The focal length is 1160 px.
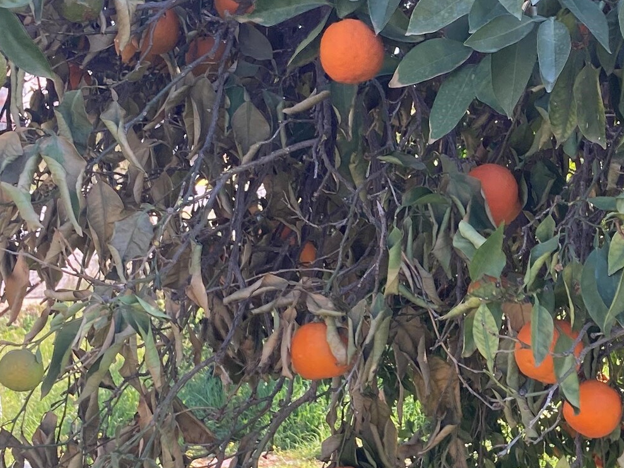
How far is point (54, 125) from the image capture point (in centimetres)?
171

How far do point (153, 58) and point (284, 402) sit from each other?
1.65ft

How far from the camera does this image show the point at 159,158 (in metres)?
1.76

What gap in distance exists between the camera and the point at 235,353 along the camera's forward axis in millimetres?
1980

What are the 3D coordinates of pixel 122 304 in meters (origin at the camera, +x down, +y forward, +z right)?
(0.07, 1.19, -0.18)

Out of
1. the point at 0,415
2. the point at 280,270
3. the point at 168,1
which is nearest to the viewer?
the point at 168,1

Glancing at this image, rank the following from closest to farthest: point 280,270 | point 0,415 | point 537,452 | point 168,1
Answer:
point 168,1
point 280,270
point 537,452
point 0,415

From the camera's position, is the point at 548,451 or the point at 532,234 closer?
the point at 532,234

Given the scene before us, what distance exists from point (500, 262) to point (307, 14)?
55 centimetres

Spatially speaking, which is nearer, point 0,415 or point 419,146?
point 419,146

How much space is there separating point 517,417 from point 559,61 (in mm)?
657

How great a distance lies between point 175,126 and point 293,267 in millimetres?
265

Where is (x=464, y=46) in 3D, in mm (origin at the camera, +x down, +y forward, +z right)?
(-193, 1197, 157)

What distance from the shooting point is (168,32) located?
156 cm

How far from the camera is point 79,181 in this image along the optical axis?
4.22 feet

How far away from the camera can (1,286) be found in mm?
1664

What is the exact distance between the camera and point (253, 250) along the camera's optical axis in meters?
1.83

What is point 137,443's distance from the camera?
1419 millimetres

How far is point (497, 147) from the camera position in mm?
1600

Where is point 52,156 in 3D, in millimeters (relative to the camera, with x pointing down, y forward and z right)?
(-75, 1205, -250)

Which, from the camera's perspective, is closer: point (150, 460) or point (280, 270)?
point (150, 460)

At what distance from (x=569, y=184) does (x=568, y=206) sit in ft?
0.18

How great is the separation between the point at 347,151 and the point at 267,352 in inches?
11.0
